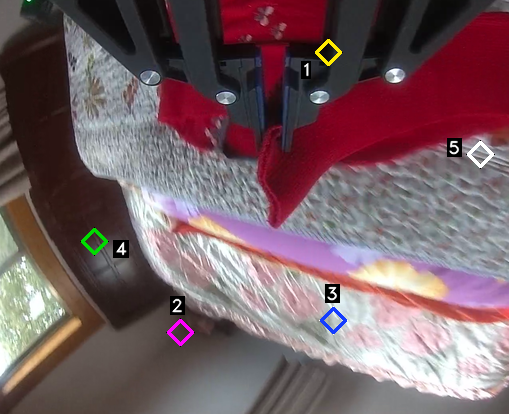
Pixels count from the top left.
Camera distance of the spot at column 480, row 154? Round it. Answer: 7 in
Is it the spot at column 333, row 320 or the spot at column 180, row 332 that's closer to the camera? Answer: the spot at column 333, row 320
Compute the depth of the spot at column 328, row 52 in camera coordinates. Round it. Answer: 2 in
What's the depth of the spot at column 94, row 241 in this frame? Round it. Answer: 45 in
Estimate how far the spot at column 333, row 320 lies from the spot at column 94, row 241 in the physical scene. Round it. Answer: 50 in
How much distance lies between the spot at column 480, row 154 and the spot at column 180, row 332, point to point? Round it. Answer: 88 in
